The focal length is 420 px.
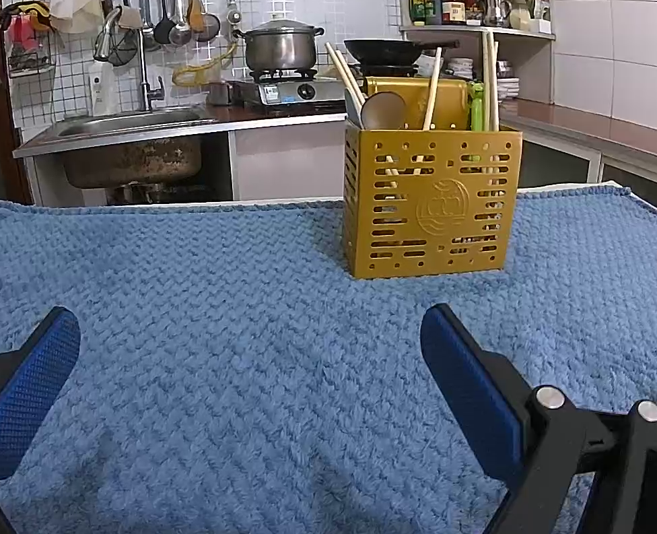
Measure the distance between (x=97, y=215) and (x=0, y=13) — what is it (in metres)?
1.270

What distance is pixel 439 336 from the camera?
105mm

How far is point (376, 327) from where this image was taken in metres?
0.305

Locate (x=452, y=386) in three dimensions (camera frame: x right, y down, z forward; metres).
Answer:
(0.031, 0.030, 0.098)

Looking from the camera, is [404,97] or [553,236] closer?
[404,97]

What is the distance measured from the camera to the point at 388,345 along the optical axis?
28.6cm

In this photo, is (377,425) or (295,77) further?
(295,77)

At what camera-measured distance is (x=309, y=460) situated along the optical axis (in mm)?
201

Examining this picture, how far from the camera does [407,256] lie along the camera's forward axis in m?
0.363

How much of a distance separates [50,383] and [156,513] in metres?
0.121

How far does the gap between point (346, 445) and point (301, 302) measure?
5.63 inches

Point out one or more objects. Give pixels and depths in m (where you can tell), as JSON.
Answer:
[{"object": "pot", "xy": [281, 47], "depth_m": 1.195}, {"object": "steel sink", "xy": [128, 124]}, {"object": "green utensil", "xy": [476, 104], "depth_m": 0.371}, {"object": "spoon", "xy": [384, 108], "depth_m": 0.359}, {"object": "blue towel", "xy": [214, 304], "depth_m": 0.322}, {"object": "yellow perforated utensil holder", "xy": [431, 203], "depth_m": 0.341}]

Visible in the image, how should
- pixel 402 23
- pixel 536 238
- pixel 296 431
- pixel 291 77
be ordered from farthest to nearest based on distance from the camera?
pixel 402 23
pixel 291 77
pixel 536 238
pixel 296 431

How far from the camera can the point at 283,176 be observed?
125.7 centimetres

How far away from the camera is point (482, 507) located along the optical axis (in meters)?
0.173

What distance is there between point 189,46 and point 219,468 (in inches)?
62.58

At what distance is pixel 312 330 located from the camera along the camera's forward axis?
11.78 inches

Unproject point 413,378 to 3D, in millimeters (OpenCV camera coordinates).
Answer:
(56, 72, 258)
